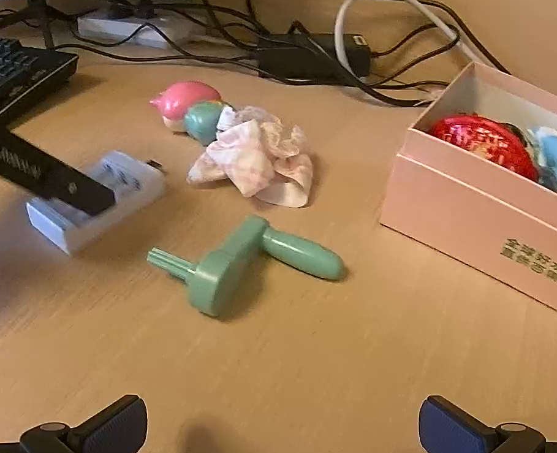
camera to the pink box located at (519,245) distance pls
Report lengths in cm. Around 24 cm.
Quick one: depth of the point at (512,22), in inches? 15 in, roughly.
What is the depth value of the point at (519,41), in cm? Depth: 39 cm.
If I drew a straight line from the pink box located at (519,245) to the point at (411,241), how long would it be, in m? About 0.07 m.
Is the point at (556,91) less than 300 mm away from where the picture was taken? no
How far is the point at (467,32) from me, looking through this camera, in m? Close to 0.39 m.
